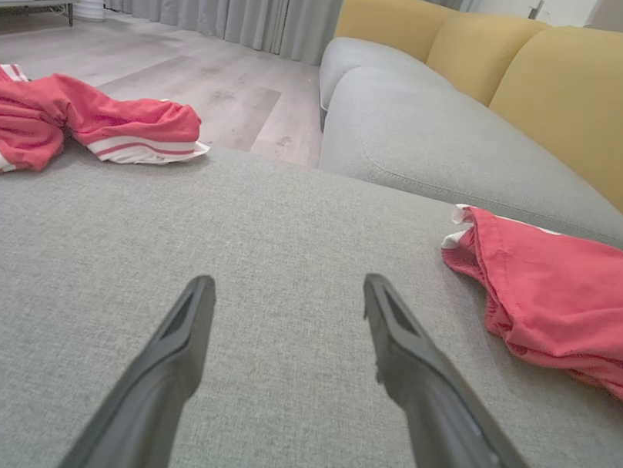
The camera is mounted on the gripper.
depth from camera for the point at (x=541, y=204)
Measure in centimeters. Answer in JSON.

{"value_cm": 65.3}

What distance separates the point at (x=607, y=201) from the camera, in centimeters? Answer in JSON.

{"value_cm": 79.0}

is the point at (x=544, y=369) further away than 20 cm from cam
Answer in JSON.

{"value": true}

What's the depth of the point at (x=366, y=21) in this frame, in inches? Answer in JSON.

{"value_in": 103.9}

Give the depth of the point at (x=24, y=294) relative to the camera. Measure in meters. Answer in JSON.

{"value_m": 0.185}

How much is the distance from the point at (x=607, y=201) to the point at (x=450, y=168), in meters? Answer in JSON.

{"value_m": 0.390}

